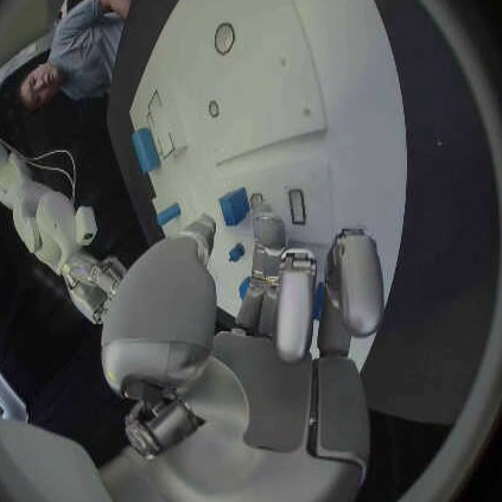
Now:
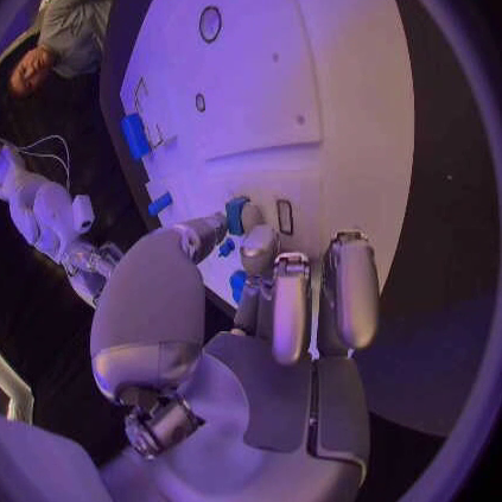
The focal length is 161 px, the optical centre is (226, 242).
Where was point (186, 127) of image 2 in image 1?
[198, 134]
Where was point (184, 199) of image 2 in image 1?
[193, 209]
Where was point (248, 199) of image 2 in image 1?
[258, 195]
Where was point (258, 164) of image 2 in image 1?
[268, 160]
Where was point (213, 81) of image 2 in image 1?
[226, 88]
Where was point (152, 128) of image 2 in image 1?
[164, 138]
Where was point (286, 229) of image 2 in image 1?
[298, 219]
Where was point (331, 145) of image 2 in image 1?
[334, 133]
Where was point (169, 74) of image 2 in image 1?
[182, 86]
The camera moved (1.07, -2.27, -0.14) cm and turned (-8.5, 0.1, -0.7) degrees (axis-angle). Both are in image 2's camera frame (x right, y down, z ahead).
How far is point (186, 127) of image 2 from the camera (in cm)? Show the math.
Match in image 1: (198, 134)
Lens distortion: too large to triangulate
Depth ≈ 14.2 cm
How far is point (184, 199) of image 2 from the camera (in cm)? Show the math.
Match in image 1: (193, 209)
Lens distortion: too large to triangulate
Depth ≈ 21.3 cm
